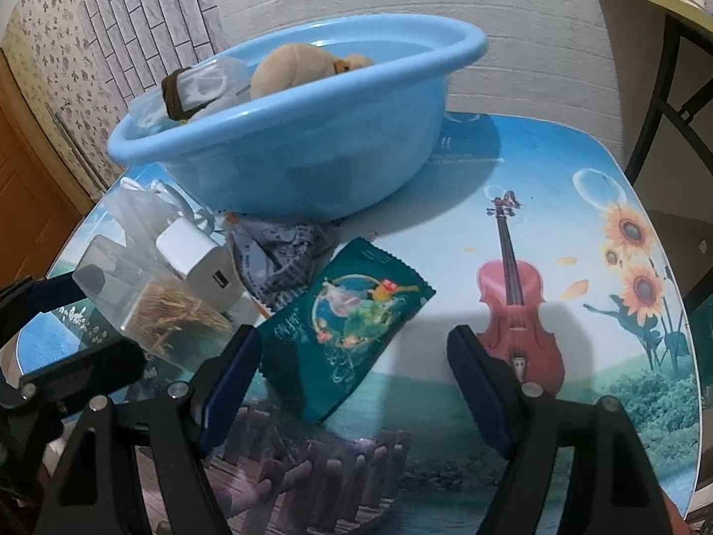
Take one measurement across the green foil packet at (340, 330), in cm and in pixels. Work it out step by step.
True span ≈ 4.5 cm
Edge pixels: (302, 294), (375, 363)
Span in pixels = √((375 - 302)² + (363 - 294)²) = 100 px
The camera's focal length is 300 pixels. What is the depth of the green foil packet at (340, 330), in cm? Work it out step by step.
Depth = focal length × true span / span in pixels = 300 × 4.5 / 100 = 13.5 cm
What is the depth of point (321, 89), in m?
0.08
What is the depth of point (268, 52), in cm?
25.1
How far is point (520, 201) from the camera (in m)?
0.17
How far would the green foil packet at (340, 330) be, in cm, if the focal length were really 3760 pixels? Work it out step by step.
Depth = focal length × true span / span in pixels = 3760 × 4.5 / 100 = 169.2 cm
